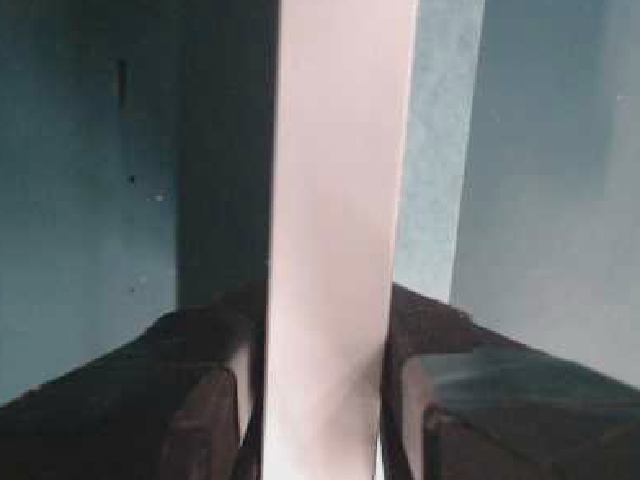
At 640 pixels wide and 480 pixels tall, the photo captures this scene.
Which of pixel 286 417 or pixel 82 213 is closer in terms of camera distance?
pixel 286 417

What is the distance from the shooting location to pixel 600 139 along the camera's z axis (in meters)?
0.177

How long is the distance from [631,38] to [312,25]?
0.079 meters

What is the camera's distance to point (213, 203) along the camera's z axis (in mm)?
182

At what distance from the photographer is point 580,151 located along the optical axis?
0.585ft

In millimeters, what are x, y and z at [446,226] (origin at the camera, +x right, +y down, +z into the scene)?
(22, -2, 184)

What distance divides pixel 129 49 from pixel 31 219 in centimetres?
3.6

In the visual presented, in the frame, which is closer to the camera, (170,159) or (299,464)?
(299,464)

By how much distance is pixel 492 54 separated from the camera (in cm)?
17.2

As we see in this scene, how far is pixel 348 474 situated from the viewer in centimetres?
13.4

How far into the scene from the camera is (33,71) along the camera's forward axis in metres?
0.173

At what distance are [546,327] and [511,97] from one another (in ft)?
0.145

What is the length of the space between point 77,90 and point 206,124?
0.073ft

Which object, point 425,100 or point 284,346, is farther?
point 425,100

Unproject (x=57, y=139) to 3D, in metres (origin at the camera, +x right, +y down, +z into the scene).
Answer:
(-0.045, -0.017, 0.178)

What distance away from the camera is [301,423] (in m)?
0.131

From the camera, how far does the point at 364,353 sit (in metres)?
0.128

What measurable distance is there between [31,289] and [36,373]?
1.7 centimetres

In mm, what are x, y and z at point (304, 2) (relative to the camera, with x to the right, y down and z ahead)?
(-2, -26, 112)

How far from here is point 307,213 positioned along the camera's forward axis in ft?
0.396

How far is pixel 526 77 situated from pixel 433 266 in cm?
3.7
